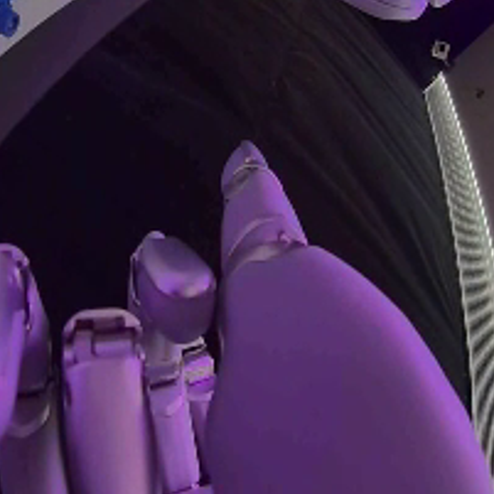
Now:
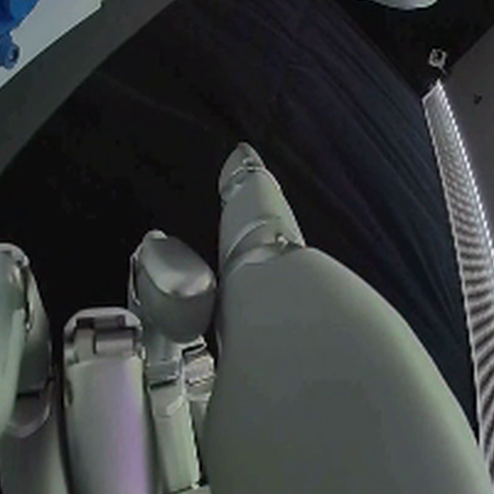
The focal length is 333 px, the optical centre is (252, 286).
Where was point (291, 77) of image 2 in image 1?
[292, 63]
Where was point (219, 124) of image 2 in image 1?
[219, 106]
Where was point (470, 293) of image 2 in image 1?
[468, 286]
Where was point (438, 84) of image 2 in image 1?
[440, 76]
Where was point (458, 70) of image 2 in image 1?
[460, 62]
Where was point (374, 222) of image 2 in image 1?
[373, 211]
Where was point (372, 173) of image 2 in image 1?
[372, 162]
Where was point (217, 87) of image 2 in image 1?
[218, 69]
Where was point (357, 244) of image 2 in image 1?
[355, 232]
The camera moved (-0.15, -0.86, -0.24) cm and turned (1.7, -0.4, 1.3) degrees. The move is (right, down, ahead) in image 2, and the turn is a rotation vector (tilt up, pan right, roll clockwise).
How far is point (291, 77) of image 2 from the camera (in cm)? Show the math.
Match in image 1: (292, 63)
Lens distortion: too large to triangulate
Depth ≈ 126.6 cm
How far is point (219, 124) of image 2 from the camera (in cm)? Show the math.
Match in image 1: (219, 106)
Lens distortion: too large to triangulate
Depth ≈ 90.9 cm
